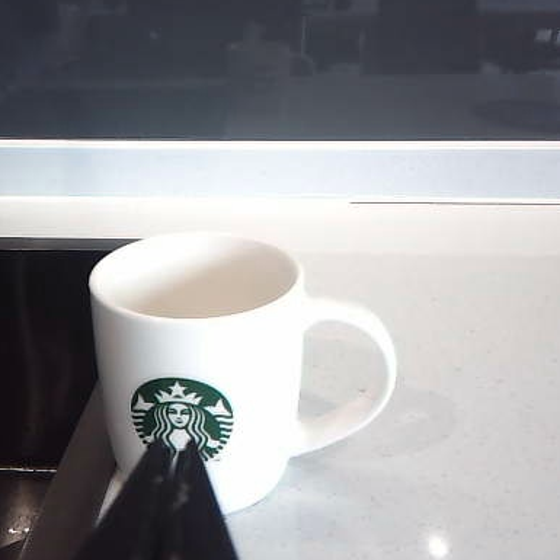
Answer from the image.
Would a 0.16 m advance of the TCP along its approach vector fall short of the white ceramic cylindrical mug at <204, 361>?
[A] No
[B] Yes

A

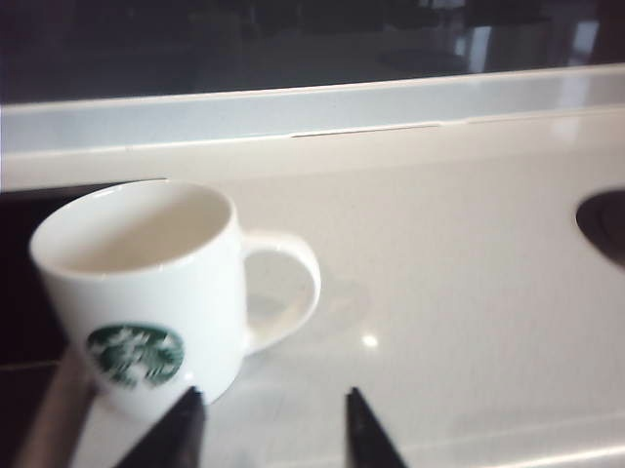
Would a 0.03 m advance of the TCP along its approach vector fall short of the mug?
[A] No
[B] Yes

B

